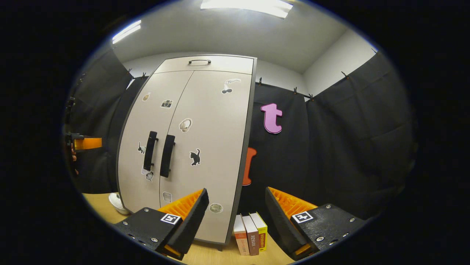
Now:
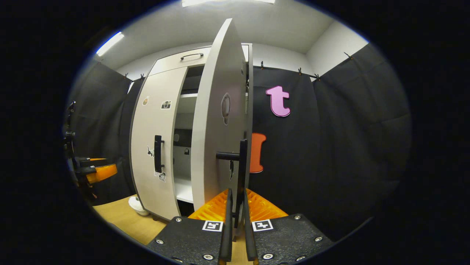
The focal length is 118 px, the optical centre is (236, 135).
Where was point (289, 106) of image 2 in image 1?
[281, 124]
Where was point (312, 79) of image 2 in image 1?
[306, 99]
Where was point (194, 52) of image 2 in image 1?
[201, 58]
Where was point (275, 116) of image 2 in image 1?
[267, 132]
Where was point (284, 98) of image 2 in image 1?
[277, 116]
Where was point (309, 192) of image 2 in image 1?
hidden
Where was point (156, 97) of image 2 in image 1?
[158, 94]
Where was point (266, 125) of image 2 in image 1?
[257, 140]
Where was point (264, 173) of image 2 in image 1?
[252, 186]
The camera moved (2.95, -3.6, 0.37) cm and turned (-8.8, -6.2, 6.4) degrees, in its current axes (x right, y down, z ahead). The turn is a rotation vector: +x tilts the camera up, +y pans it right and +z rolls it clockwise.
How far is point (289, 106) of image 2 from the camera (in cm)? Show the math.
Same point in image 1: (281, 124)
Lens distortion: too large to triangulate
Depth ≈ 85.1 cm
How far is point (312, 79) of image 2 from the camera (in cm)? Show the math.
Same point in image 1: (306, 99)
Lens distortion: too large to triangulate
Depth ≈ 90.6 cm
